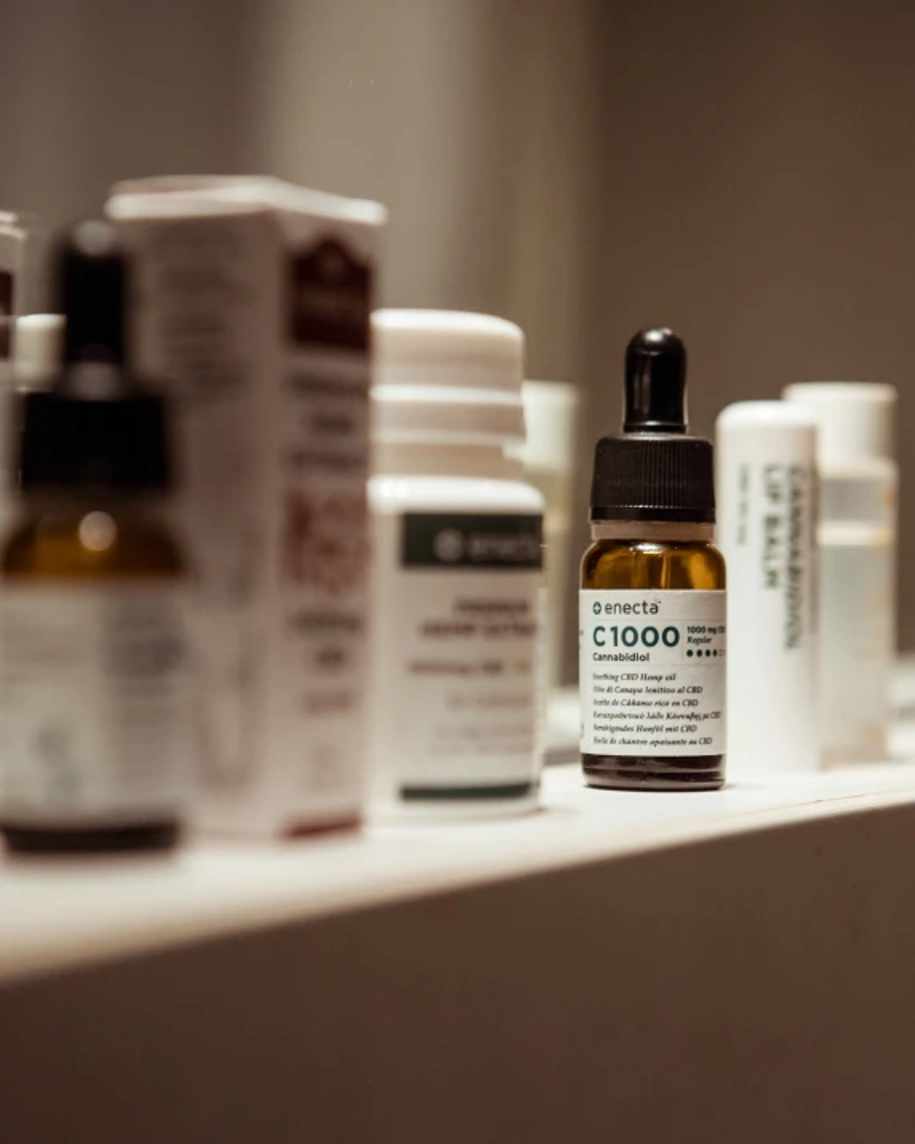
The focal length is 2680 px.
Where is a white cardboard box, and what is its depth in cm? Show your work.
Location: (267, 476)
Endpoints: (243, 178), (296, 831)
Span in pixels = √((296 - 243)² + (831 - 178)²) = 655 px
Real span ≈ 9.2 cm
Depth = focal length · real span / span in pixels = 2680 · 9.2 / 655 = 37.6 cm
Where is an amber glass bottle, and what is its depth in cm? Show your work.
Location: (653, 592)
Endpoints: (653, 330), (653, 788)
Span in pixels = 788 - 330 = 458 px
Real span ≈ 8.2 cm
Depth = focal length · real span / span in pixels = 2680 · 8.2 / 458 = 48.0 cm
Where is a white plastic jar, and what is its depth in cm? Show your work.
Location: (451, 570)
Endpoints: (442, 311), (461, 815)
Span in pixels = √((461 - 442)² + (815 - 311)²) = 504 px
Real span ≈ 7.7 cm
Depth = focal length · real span / span in pixels = 2680 · 7.7 / 504 = 40.9 cm
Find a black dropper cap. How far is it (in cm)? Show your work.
Location: (93, 388)
Endpoints: (93, 221), (96, 490)
Span in pixels = √((96 - 93)² + (490 - 221)²) = 269 px
Real span ≈ 3.6 cm
Depth = focal length · real span / span in pixels = 2680 · 3.6 / 269 = 35.9 cm
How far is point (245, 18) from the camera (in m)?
0.56
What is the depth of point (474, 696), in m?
0.41
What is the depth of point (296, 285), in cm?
37.6
